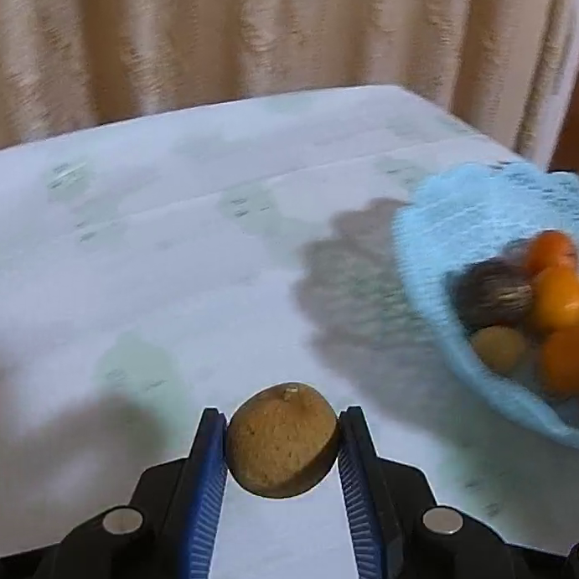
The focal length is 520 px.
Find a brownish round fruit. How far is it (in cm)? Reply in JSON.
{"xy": [285, 432], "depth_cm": 11.2}
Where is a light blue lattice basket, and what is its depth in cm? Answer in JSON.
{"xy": [462, 217], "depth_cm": 30.1}
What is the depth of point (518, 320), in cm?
25.1
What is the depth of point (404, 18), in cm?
72.2
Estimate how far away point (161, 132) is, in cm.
40.7
